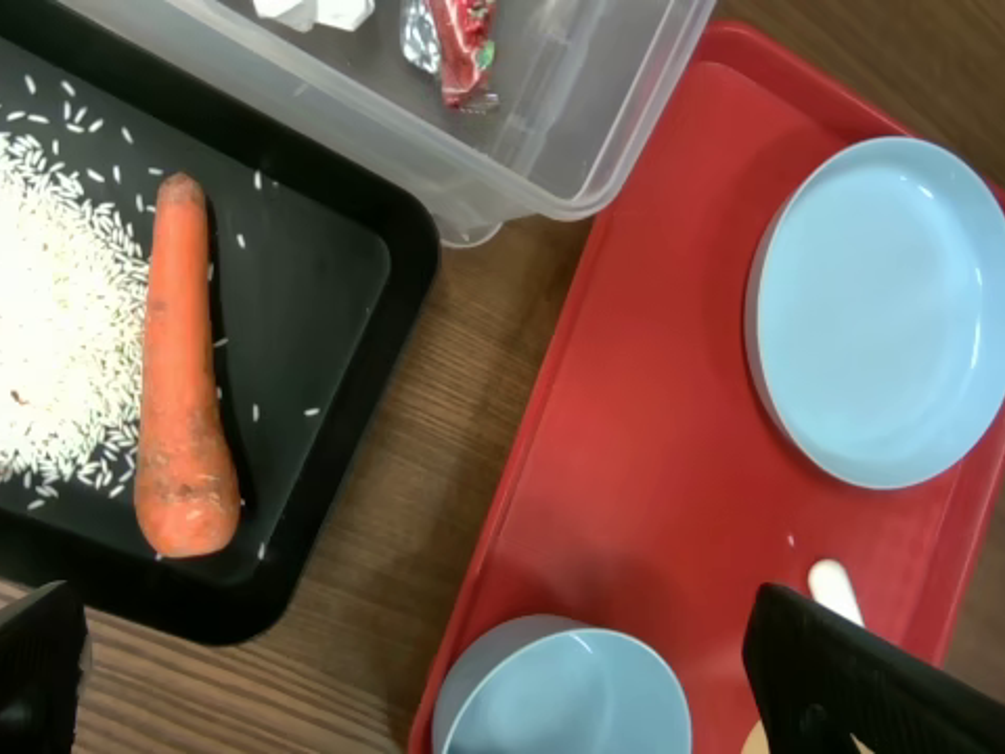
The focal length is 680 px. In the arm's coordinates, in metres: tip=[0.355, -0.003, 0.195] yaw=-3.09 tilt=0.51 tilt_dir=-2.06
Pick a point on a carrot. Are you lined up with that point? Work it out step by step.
Carrot: at (185, 501)
Where the gripper would land: (289, 444)
Gap right in the picture ≈ -0.040 m
Gap up in the picture ≈ -0.015 m
Picture right, in the arm's axes = (cos(yaw), sin(yaw)) = (cos(-3.09), sin(-3.09)) = (-0.999, -0.052)
Picture up, in the arm's axes = (-sin(yaw), cos(yaw)) = (0.052, -0.999)
Move = gap right × picture right + gap up × picture up = -0.040 × (-0.999, -0.052) + (-0.015) × (0.052, -0.999) = (0.039, 0.017) m
Target = tip + move = (0.355, -0.003) + (0.039, 0.017) = (0.394, 0.014) m
Distance to move = √(0.039² + 0.017²) = 0.043 m
Lined up (within 0.02 m)? 0.043 ≥ 0.02, so no
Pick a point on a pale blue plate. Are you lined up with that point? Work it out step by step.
Pale blue plate: at (884, 294)
Where the gripper would land: (289, 444)
Gap right in the picture ≈ 0.327 m
Gap up in the picture ≈ 0.075 m
Picture right, in the arm's axes = (cos(yaw), sin(yaw)) = (cos(-3.09), sin(-3.09)) = (-0.999, -0.052)
Picture up, in the arm's axes = (-sin(yaw), cos(yaw)) = (0.052, -0.999)
Move = gap right × picture right + gap up × picture up = 0.327 × (-0.999, -0.052) + 0.075 × (0.052, -0.999) = (-0.323, -0.092) m
Target = tip + move = (0.355, -0.003) + (-0.323, -0.092) = (0.032, -0.095) m
Distance to move = √((-0.323)² + (-0.092)²) = 0.336 m
Lined up (within 0.02 m)? 0.336 ≥ 0.02, so no
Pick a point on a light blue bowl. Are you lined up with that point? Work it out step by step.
Light blue bowl: at (557, 688)
Where the gripper would land: (289, 444)
Gap right in the picture ≈ 0.129 m
Gap up in the picture ≈ -0.123 m
Picture right, in the arm's axes = (cos(yaw), sin(yaw)) = (cos(-3.09), sin(-3.09)) = (-0.999, -0.052)
Picture up, in the arm's axes = (-sin(yaw), cos(yaw)) = (0.052, -0.999)
Move = gap right × picture right + gap up × picture up = 0.129 × (-0.999, -0.052) + (-0.123) × (0.052, -0.999) = (-0.135, 0.116) m
Target = tip + move = (0.355, -0.003) + (-0.135, 0.116) = (0.220, 0.113) m
Distance to move = √((-0.135)² + 0.116²) = 0.178 m
Lined up (within 0.02 m)? 0.178 ≥ 0.02, so no
